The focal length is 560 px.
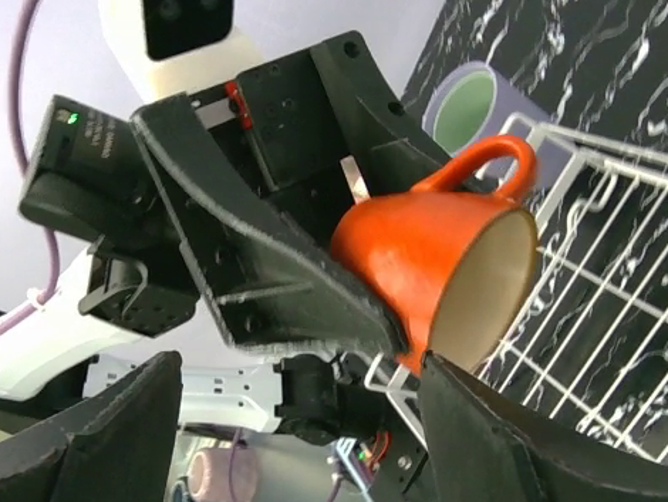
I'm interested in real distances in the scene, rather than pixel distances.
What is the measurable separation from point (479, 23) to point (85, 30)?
480 millimetres

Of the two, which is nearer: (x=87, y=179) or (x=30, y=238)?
(x=87, y=179)

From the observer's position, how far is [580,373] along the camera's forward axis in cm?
47.0

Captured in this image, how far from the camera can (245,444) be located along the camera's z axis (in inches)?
35.43

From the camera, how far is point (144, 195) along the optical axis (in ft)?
0.90

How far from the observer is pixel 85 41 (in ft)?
2.20

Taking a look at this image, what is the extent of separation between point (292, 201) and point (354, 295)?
0.08 meters

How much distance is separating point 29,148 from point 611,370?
688 millimetres

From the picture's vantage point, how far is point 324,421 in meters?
0.58

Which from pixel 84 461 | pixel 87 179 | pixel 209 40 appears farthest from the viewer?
pixel 87 179

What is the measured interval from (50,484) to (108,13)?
0.20 metres

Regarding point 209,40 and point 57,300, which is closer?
point 209,40

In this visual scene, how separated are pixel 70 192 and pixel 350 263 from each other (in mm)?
150

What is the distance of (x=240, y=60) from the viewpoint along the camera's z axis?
243mm

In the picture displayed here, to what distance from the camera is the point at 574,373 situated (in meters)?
0.47

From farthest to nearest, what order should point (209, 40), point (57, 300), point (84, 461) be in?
point (57, 300) → point (209, 40) → point (84, 461)

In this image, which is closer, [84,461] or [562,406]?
[84,461]

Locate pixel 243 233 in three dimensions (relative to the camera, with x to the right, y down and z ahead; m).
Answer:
(-0.031, -0.006, 0.188)

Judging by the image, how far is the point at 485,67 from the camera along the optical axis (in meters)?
0.48

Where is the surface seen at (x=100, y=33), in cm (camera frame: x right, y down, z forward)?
(-28.4, -26.3, 67.4)

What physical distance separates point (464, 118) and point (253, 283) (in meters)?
0.38

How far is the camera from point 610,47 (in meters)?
0.54

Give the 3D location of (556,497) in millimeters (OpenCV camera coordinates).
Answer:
(27, 30, 66)
